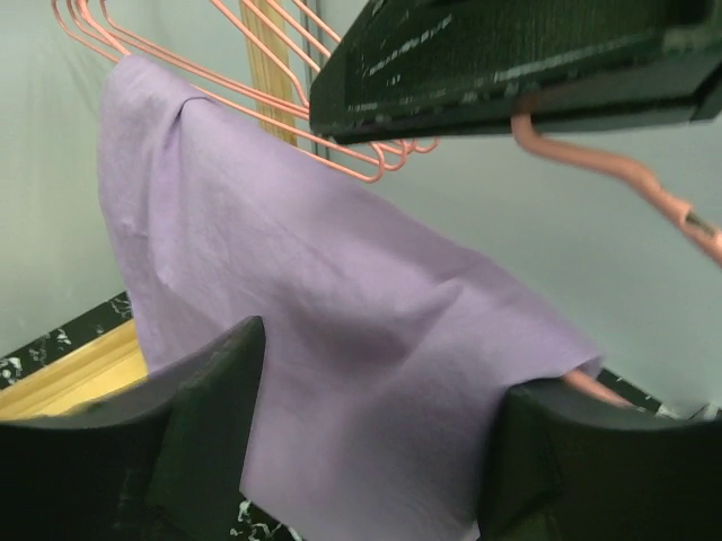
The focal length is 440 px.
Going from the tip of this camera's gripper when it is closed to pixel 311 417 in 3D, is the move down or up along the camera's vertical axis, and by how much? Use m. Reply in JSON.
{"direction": "down", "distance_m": 0.027}

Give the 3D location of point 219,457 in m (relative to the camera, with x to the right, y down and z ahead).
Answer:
(-0.033, 0.042, 0.101)

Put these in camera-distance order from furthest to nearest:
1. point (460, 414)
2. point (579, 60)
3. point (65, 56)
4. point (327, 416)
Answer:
point (65, 56), point (327, 416), point (460, 414), point (579, 60)

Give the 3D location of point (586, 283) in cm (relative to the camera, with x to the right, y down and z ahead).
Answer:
(30.9, 1.2, 60.4)

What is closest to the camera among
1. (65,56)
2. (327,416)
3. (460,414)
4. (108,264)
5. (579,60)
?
(579,60)

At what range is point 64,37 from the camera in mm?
498

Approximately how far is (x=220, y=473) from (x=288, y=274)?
60 mm

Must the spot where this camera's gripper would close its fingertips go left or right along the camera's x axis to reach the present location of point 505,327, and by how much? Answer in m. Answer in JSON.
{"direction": "right", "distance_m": 0.035}

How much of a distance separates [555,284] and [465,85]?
0.61m

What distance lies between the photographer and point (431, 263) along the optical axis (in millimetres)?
118

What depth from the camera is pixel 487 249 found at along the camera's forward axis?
697mm

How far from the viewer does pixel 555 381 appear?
93 mm

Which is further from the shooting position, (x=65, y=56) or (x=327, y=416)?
(x=65, y=56)

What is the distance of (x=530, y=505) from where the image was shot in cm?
7.9

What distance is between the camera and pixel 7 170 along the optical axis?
52.0cm

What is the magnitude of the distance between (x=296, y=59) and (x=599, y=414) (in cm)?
79.6

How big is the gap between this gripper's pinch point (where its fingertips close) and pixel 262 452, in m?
0.06

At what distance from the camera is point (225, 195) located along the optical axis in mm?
162

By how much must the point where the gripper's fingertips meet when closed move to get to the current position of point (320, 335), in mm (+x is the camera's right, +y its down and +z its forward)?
(-11, -1, -16)

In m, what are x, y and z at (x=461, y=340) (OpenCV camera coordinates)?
(0.024, 0.016, 0.104)

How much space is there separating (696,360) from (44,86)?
0.86 metres

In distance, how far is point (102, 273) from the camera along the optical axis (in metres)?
0.68

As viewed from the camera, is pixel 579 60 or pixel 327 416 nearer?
pixel 579 60

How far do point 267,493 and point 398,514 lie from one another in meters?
0.07

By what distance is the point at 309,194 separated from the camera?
14.5 cm

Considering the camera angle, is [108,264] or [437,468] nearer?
[437,468]

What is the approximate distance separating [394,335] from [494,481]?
4.1 cm
